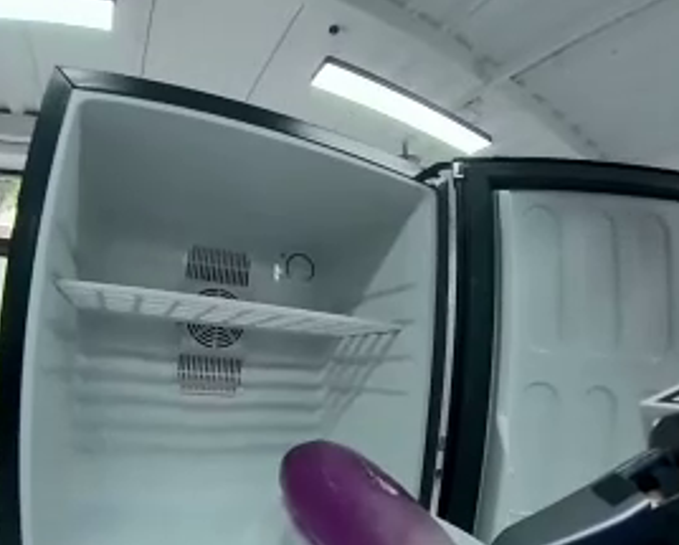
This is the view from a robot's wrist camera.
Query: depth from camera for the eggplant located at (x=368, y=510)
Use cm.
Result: Estimated at 13.8 centimetres.
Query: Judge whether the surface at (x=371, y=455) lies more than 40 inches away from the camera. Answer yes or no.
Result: No
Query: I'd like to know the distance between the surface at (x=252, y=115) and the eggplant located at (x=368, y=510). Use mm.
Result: Approximately 338 millimetres.
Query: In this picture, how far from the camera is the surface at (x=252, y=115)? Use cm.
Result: It's 35.3 centimetres away.
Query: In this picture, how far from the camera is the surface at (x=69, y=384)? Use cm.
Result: The surface at (x=69, y=384) sits about 33.9 centimetres away.
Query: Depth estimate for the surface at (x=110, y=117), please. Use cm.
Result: I'd estimate 29.9 centimetres.
